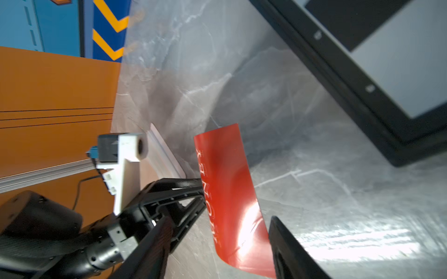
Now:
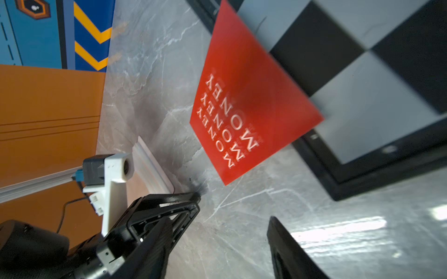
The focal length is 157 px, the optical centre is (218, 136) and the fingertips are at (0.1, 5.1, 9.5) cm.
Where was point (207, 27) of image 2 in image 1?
out of view
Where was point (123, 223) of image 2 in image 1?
[135, 203]
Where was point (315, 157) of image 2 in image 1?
[372, 114]
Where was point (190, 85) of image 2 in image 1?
[208, 62]
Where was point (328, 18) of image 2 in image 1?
out of view
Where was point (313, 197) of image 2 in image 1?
[352, 177]
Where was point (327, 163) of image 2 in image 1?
[388, 121]
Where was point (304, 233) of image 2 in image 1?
[337, 221]
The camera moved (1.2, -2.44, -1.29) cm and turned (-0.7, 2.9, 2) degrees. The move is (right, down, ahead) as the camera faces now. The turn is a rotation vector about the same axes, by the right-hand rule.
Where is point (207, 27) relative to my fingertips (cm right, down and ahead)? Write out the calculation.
In image 1: out of view, so can't triangulate
Depth by eye ≈ 12.6 cm
Right of the camera ≈ -0.9 cm
Down from the camera ≈ -8.1 cm
Offset = (right, down, depth) - fingertips = (-0.9, -8.1, 12.6) - (0.1, 5.1, 9.5) = (-1.0, -13.2, 3.1) cm
Between the fingers? no
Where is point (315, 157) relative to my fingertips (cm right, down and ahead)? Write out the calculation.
In image 1: (372, 114)
Lens distortion: small
With the camera's turn undone = (372, 114) rotated by (0.7, -2.9, -2) degrees = (357, 108)
Shift in y = 108 - 157 = -49 px
Pixels from centre = 108 - 136 = -28 px
Depth = (focal length × move down - pixels from centre × move ahead) / shift = (157 × (-2.44) - (-28) × (-1.29)) / (-49) = (-383.08 - 36.12) / (-49) = -419.2 / (-49) = 8.6 cm
Right of the camera = (x - centre x) × depth / focal length = (315 - 218) × 8.6 / 157 = 5.3 cm
Down from the camera = (y - centre y) × depth / focal length = (157 - 136) × 8.6 / 157 = 1.2 cm
Offset = (right, down, depth) - fingertips = (5.3, 1.2, 8.6) - (0.1, 5.1, 9.5) = (5.2, -3.9, -0.9) cm
Between the fingers? no
